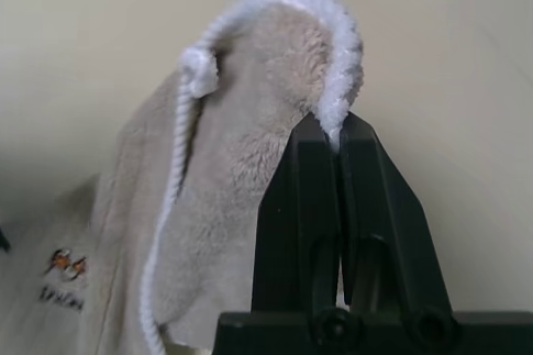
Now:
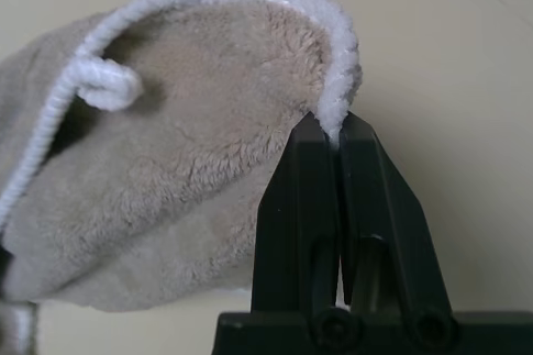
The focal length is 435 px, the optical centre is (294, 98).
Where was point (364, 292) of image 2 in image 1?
on the gripper
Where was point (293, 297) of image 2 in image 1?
on the gripper
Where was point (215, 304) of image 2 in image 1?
hidden
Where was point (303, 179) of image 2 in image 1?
on the gripper
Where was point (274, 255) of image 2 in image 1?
on the gripper
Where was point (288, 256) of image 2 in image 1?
on the gripper
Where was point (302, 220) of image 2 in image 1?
on the gripper
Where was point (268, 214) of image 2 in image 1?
on the gripper
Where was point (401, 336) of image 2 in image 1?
on the gripper
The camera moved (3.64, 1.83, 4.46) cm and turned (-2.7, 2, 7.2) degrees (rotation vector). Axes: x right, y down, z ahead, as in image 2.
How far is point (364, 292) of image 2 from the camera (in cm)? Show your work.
Match in image 1: it moves with the camera, so can't triangulate
Estimated depth: about 8.2 cm
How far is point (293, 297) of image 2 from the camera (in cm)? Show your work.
Match in image 1: it moves with the camera, so can't triangulate
Estimated depth: about 7.2 cm
